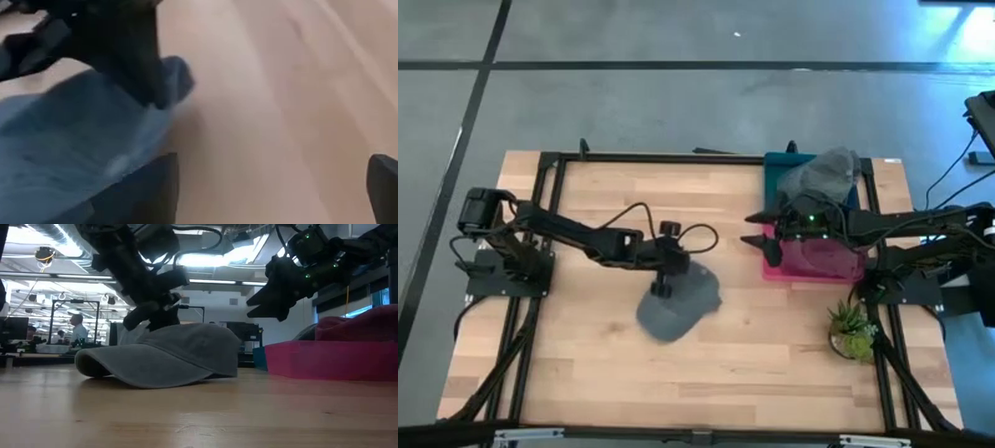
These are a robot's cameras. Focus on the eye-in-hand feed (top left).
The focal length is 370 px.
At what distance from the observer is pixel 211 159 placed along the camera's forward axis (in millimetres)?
303

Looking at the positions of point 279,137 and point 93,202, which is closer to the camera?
point 93,202

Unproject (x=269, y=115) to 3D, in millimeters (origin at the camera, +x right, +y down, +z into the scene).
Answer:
(61, 3, 315)

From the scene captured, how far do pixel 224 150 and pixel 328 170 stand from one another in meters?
0.085

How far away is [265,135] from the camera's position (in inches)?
11.90

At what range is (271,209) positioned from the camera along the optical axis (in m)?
0.256

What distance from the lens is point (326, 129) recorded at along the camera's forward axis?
11.30 inches

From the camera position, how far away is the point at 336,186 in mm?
251

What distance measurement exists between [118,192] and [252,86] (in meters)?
0.277

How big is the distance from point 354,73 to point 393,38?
0.196 ft

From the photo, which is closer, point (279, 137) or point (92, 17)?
point (92, 17)

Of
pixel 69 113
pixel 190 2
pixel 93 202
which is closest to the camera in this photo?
pixel 93 202

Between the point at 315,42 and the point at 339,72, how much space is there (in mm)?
51

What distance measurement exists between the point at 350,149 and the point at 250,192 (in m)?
0.082

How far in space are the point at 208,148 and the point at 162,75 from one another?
0.243 feet

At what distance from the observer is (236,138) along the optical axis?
0.309 meters

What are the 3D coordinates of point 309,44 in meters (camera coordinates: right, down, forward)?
(0.110, -0.067, 0.363)

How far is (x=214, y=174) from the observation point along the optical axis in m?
0.292

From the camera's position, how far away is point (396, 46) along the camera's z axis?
0.326m

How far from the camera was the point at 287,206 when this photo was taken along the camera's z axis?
254 mm

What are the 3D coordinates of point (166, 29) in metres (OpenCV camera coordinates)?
(-0.038, -0.100, 0.459)

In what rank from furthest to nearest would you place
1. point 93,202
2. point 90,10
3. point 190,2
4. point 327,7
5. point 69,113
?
point 190,2
point 327,7
point 69,113
point 90,10
point 93,202

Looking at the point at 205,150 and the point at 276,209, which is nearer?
the point at 276,209
